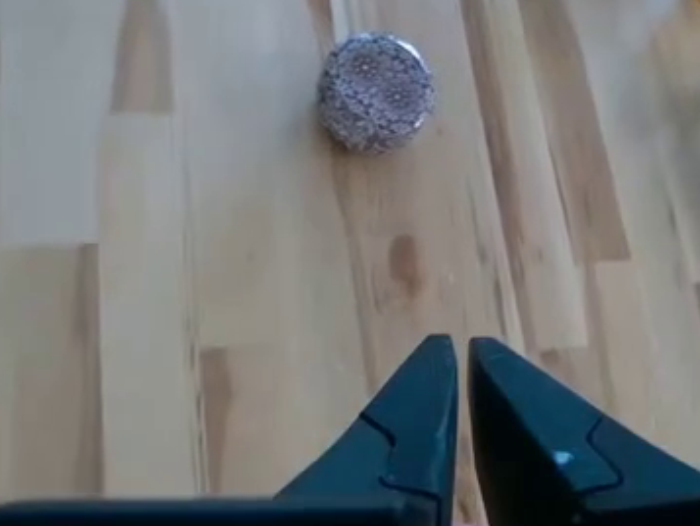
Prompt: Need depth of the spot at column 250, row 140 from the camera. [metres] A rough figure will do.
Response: 0.36m.

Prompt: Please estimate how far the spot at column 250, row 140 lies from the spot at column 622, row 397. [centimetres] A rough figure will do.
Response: 26cm.

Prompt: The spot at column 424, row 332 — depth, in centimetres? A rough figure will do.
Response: 35cm.

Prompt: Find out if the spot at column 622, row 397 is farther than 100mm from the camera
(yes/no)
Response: Yes.

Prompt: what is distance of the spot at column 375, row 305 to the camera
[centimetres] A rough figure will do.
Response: 35cm.

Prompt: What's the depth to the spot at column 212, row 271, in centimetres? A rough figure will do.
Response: 33cm.

